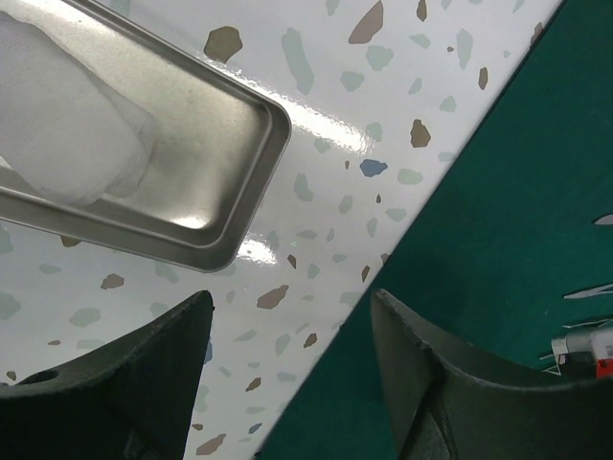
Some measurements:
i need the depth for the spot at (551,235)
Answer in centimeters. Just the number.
33.1

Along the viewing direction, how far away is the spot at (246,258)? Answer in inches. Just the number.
8.7

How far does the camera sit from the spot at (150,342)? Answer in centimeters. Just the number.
9.3

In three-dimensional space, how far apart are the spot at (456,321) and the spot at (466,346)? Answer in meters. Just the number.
0.248

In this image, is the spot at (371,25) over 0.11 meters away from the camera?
Yep.

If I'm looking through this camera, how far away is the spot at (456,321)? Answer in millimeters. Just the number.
318

